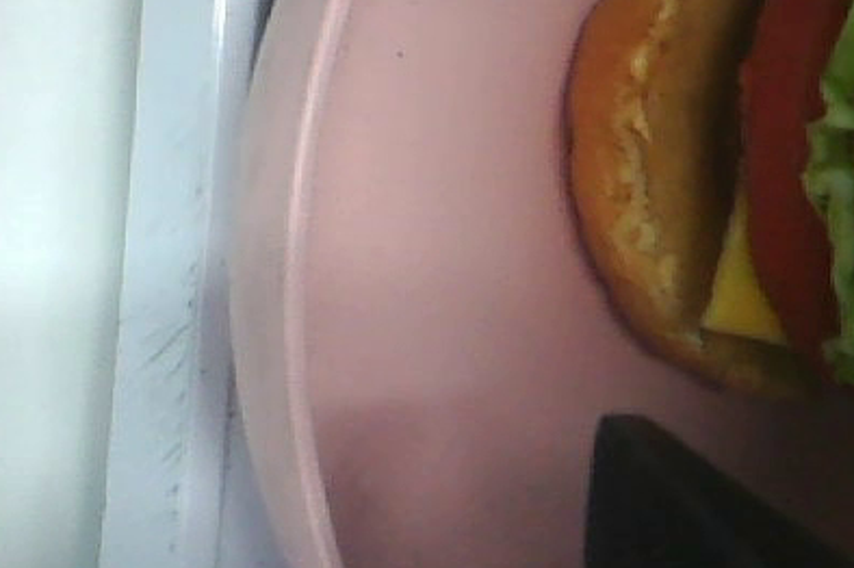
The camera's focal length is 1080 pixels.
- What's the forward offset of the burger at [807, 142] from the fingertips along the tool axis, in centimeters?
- Around 6.0 centimeters to go.
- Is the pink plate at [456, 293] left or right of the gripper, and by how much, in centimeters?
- That's 3.4 centimeters to the right.
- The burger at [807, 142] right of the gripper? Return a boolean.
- True
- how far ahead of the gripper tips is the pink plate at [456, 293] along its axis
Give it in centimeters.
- Still 8.3 centimeters.
